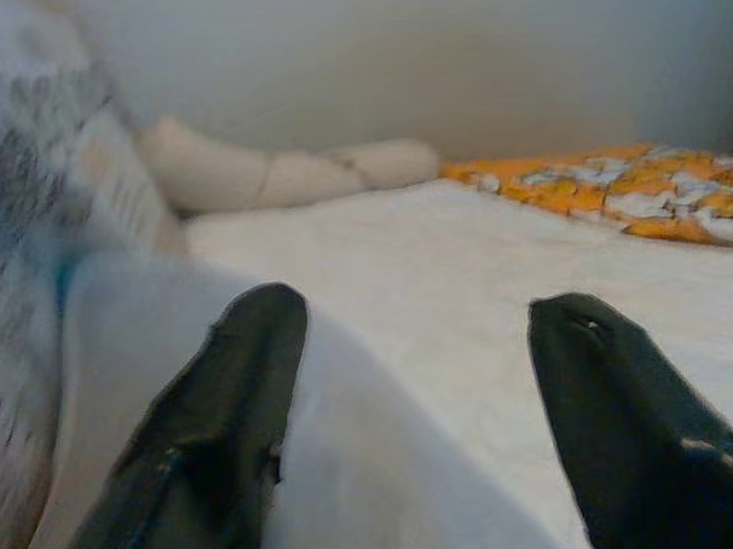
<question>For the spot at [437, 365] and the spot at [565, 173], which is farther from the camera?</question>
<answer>The farther one is the spot at [565, 173].</answer>
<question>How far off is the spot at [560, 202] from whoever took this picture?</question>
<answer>I'd say 40.2 inches.</answer>
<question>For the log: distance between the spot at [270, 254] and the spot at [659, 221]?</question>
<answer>I get 26.9 inches.</answer>
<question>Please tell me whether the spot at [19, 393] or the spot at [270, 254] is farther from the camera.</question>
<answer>My answer is the spot at [270, 254].</answer>
